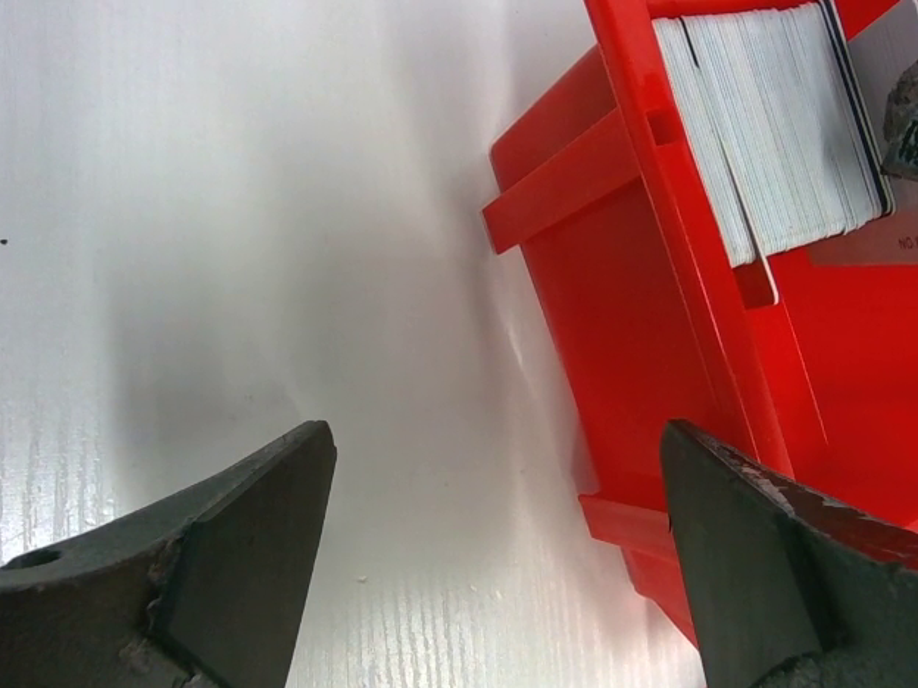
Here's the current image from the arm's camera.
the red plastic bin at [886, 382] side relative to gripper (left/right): right
